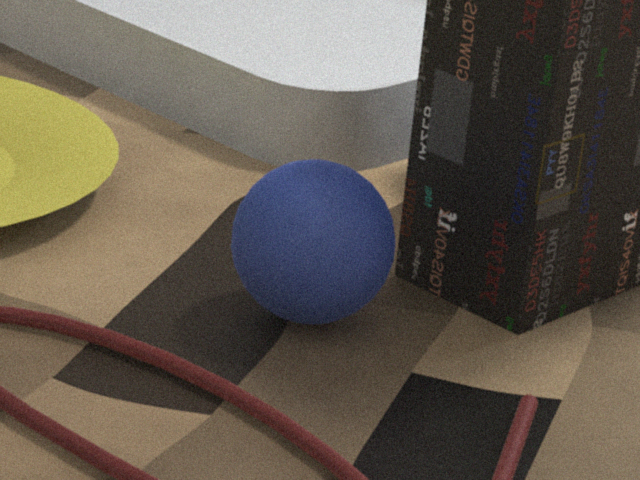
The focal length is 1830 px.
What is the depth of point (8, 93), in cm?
78.5
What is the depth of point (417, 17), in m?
0.979
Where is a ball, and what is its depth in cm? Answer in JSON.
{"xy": [313, 241], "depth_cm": 60.3}
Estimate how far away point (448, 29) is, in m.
0.633
